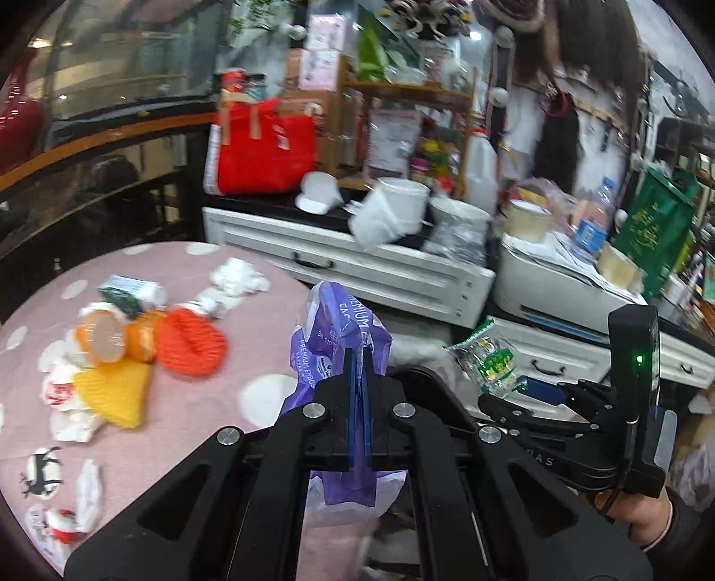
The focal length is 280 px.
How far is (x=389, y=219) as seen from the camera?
52.3 centimetres

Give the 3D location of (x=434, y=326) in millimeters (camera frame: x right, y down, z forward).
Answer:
(196, 96, 695)

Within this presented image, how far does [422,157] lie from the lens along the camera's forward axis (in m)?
0.710

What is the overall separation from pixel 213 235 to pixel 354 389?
2.587 feet

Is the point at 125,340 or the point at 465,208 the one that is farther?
the point at 465,208

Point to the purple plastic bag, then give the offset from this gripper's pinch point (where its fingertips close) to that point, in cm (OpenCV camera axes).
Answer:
(340, 330), offset (-0.9, -1.5, 0.4)

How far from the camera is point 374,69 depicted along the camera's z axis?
1.748ft

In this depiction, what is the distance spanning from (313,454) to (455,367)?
0.644 metres

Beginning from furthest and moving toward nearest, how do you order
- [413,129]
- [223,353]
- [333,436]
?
[413,129] > [223,353] > [333,436]

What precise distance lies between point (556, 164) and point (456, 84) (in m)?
0.391

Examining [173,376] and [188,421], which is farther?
[173,376]

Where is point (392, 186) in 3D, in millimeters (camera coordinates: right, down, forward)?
(65, -201, 506)

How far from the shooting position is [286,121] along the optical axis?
604 mm

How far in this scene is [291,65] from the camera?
641mm

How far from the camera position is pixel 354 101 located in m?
0.723

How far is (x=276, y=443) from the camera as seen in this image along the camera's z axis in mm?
64

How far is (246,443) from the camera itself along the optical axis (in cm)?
6.7

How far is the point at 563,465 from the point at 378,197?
51.5 cm
